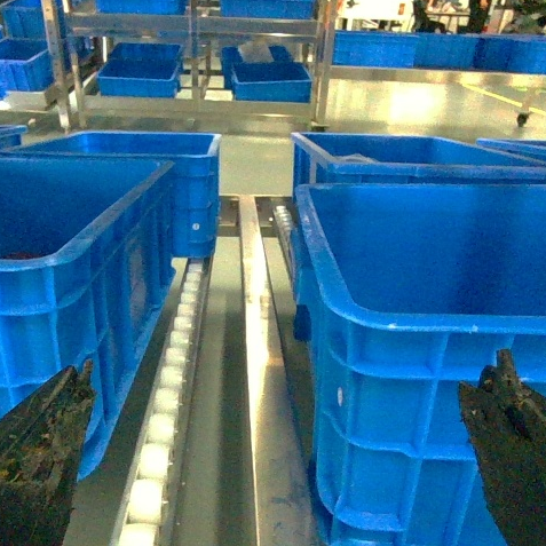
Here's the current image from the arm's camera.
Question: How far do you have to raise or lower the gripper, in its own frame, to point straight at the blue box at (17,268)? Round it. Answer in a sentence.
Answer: It's 5 centimetres down.

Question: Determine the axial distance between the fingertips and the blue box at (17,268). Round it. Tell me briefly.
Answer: Estimated 14 centimetres.

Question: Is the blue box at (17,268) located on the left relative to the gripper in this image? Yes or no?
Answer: yes

